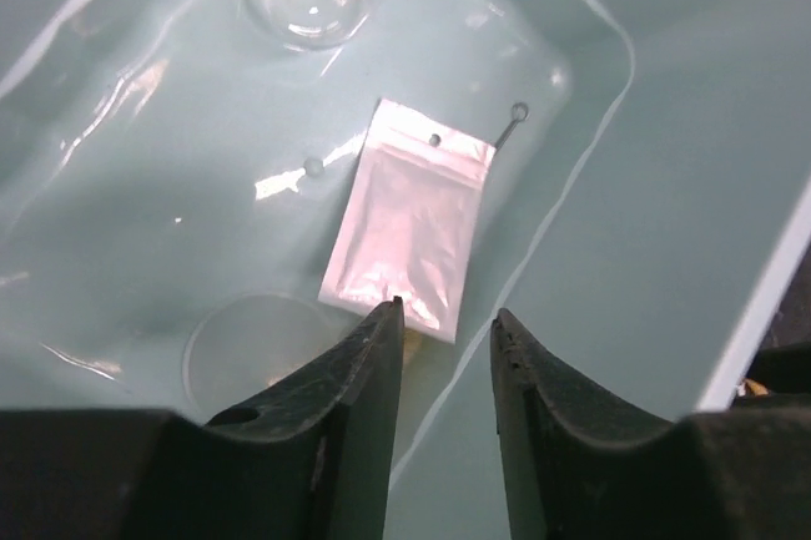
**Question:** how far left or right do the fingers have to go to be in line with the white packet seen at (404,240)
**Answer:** Left: 0.017 metres

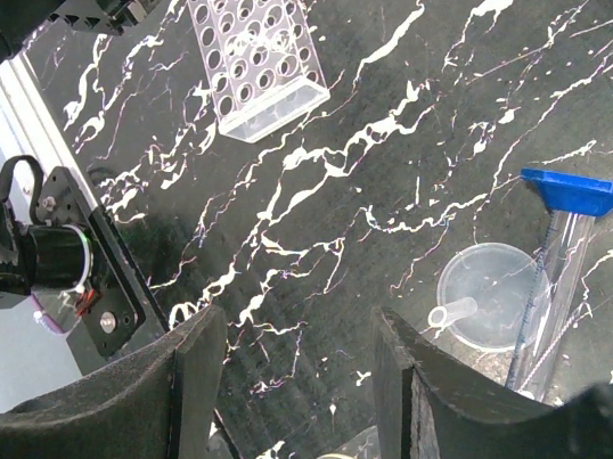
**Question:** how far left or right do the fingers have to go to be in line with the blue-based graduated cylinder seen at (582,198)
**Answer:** Right: 0.128 metres

